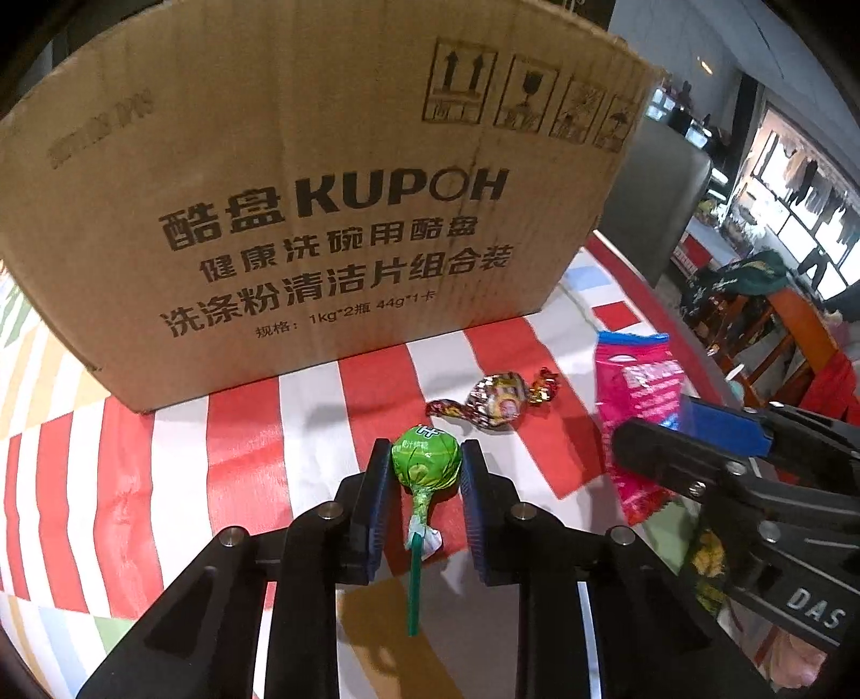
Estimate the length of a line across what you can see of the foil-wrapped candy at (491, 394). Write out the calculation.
Actual span ≈ 2.2 cm
Edge pixels: (484, 377), (506, 425)
Span in pixels = √((506 − 484)² + (425 − 377)²) = 53 px
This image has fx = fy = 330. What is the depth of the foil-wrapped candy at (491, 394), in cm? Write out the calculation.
Distance = focal length × actual span ÷ span in pixels = 330 × 2.2 ÷ 53 = 13.7 cm
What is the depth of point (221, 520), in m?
0.104
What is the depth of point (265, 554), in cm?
6.5
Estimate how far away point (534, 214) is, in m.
0.110
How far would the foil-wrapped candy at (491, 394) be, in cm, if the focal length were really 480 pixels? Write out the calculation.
Distance = focal length × actual span ÷ span in pixels = 480 × 2.2 ÷ 53 = 19.9 cm
